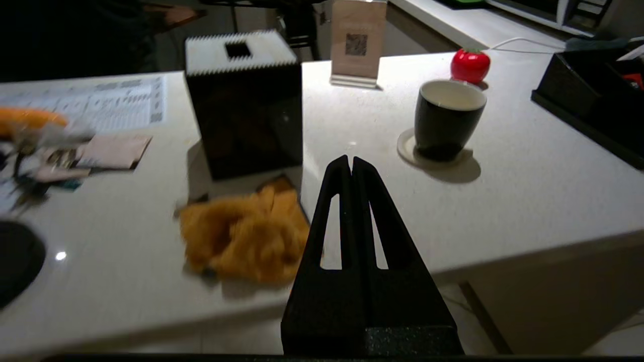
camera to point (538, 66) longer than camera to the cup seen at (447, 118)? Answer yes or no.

Yes.

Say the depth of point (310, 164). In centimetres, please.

The camera is 48.5 centimetres from point (310, 164).

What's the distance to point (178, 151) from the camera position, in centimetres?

That's 49.3 centimetres.

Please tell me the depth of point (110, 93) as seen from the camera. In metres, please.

I'd estimate 0.639 metres.

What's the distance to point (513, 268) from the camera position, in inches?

Depth: 14.7 inches.

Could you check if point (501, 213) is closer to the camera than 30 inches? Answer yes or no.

Yes.

